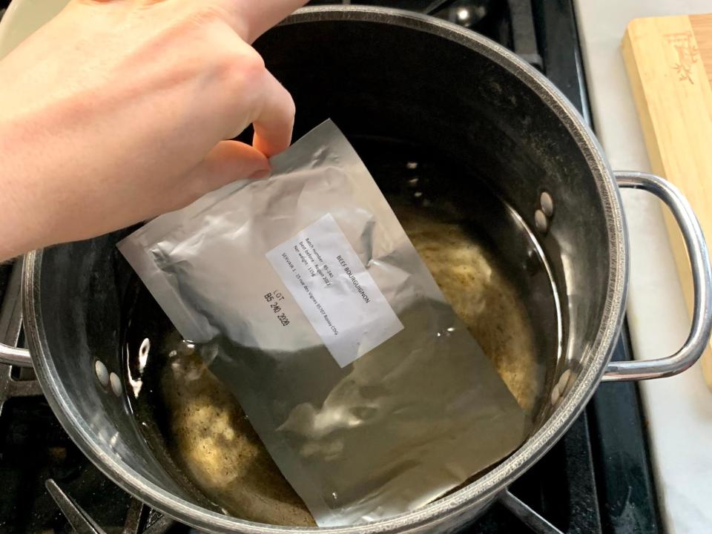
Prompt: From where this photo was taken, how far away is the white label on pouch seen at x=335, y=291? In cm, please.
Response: 44.3 cm or so.

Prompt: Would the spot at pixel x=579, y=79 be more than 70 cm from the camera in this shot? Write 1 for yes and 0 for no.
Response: 0

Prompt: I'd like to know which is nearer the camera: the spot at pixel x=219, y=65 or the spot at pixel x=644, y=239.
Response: Going with the spot at pixel x=219, y=65.

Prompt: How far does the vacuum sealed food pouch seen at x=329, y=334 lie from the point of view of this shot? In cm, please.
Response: Somewhere near 44.2 cm.

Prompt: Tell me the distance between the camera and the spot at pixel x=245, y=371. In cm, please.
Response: That's 44.1 cm.

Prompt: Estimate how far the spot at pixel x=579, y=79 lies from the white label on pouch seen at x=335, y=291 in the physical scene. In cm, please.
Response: Approximately 17.2 cm.

